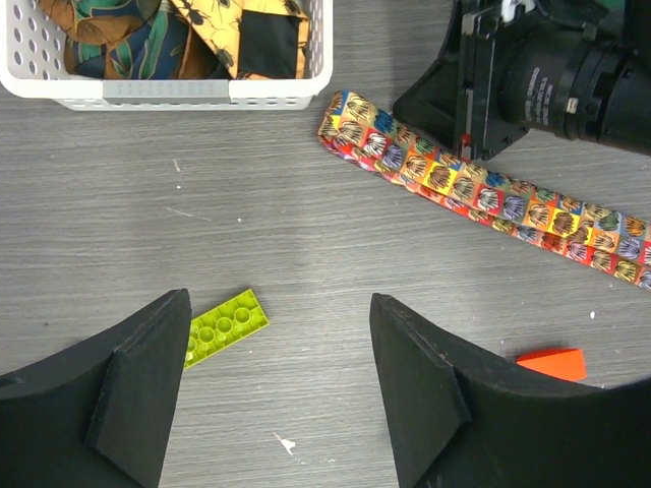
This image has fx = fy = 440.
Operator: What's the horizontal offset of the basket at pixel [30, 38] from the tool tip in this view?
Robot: left by 16.9 cm
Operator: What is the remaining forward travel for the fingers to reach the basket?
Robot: 21.5 cm
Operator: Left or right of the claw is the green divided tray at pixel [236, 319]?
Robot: left
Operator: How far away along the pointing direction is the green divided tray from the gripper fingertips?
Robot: 9.6 cm
